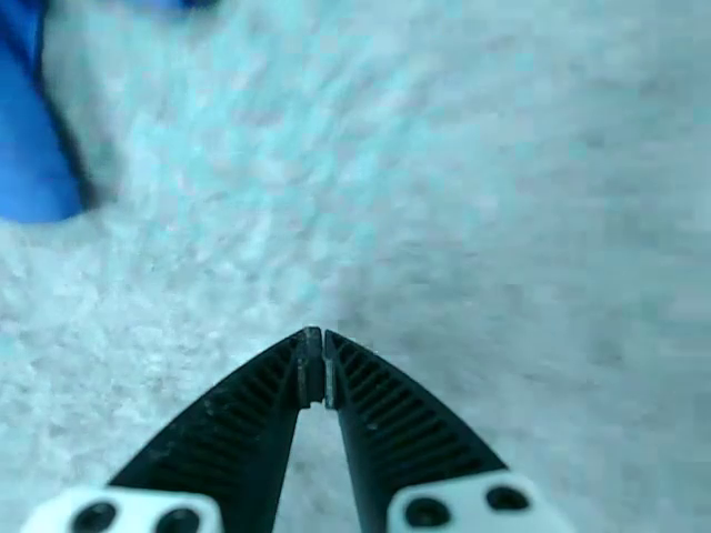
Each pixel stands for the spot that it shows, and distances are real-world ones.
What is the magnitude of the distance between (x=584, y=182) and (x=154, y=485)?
118 mm

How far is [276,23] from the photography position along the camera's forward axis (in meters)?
0.122

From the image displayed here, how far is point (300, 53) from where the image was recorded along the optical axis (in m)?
0.123

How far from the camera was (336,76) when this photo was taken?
12.4 cm

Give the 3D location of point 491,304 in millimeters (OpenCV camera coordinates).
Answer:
(41, 12, 138)

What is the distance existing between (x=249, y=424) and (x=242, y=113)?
2.95 inches

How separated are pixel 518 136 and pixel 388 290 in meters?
0.051

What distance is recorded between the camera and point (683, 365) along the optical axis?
0.142m

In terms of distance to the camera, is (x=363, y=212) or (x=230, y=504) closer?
(x=230, y=504)

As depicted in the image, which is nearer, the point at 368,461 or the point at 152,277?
the point at 368,461

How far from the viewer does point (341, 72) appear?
0.407 ft

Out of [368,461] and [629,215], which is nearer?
[368,461]

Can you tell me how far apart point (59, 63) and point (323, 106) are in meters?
0.065

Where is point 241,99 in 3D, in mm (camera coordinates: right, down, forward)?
(-25, -40, 126)

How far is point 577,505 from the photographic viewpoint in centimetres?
15.1

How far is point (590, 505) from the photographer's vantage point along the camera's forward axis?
0.152m

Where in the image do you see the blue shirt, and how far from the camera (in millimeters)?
(33,146), 112 millimeters

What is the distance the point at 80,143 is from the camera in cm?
12.8
